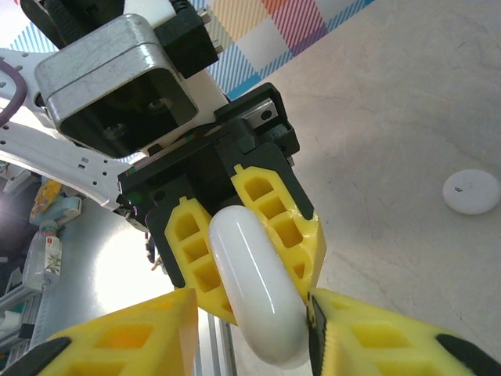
Query: which closer to fingertip, the case or the white disc
1: the case
2: the white disc
Result: 1
